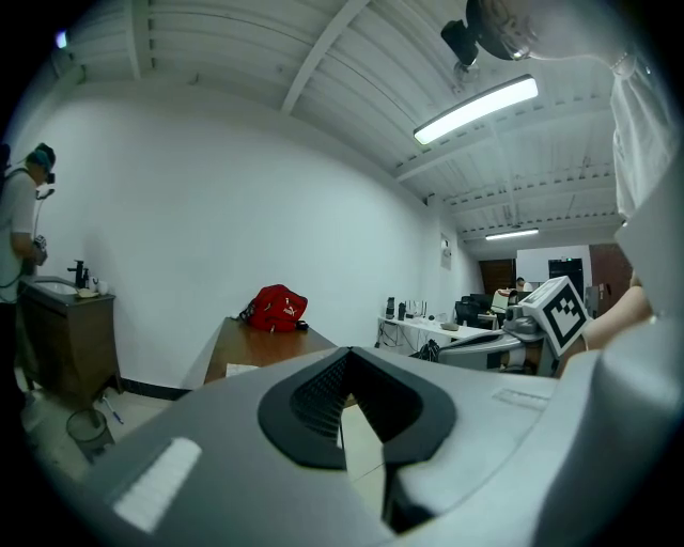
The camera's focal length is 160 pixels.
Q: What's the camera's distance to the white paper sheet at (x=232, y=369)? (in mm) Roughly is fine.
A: 384
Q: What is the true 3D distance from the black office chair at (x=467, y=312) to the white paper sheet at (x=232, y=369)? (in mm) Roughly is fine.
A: 3599
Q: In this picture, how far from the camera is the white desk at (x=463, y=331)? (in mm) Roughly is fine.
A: 1250
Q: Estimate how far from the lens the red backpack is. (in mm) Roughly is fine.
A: 967
